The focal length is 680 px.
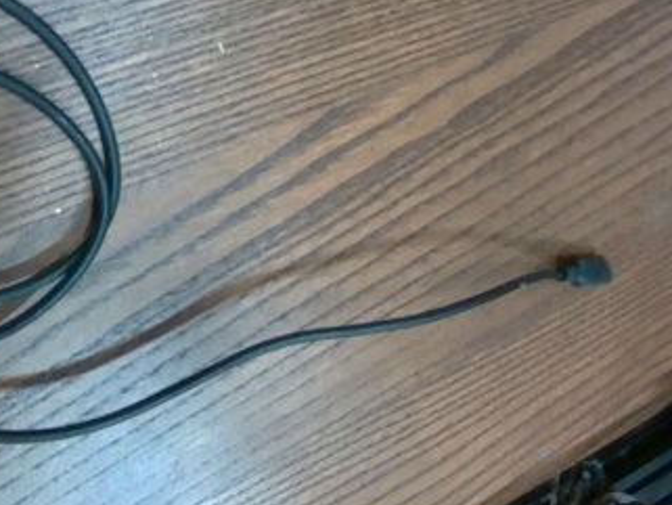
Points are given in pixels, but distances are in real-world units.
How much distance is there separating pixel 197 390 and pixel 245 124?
92mm

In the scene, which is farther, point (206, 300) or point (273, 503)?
point (273, 503)

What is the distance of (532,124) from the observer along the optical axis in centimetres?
26.9

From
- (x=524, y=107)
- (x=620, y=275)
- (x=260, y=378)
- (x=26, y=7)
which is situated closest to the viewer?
(x=26, y=7)

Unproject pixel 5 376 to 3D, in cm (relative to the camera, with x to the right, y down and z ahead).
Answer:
(-10.2, 3.8, 19.7)

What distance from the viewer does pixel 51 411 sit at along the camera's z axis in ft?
0.681

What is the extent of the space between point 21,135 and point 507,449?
245mm

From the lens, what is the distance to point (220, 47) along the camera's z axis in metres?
0.203

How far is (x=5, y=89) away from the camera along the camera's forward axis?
17.6cm

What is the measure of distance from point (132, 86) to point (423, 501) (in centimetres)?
21.3

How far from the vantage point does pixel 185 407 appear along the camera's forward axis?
23.1cm

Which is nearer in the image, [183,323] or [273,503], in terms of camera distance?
[183,323]

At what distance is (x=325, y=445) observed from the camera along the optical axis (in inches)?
10.47

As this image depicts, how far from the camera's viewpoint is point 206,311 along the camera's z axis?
0.737ft

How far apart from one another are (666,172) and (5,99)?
0.267m

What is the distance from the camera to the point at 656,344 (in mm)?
344

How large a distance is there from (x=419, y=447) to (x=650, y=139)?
0.159 meters

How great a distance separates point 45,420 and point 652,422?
0.292m

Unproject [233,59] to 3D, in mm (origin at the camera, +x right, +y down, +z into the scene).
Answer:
(-32, -58, 206)

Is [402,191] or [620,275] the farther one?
[620,275]

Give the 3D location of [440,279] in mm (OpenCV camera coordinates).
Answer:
(39, 11, 269)

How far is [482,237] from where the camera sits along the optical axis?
0.274 metres

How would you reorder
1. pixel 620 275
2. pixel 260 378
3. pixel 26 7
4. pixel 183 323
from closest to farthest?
pixel 26 7 → pixel 183 323 → pixel 260 378 → pixel 620 275
